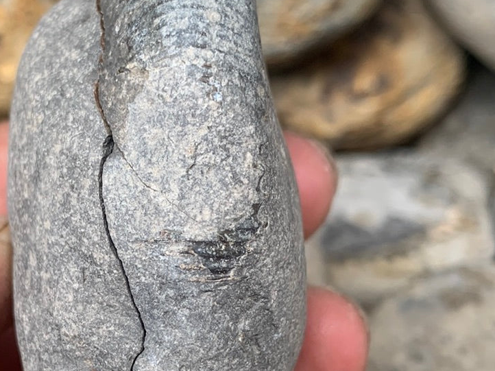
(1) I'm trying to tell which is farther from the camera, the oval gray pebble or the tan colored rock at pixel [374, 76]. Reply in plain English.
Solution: The tan colored rock is the farther one.
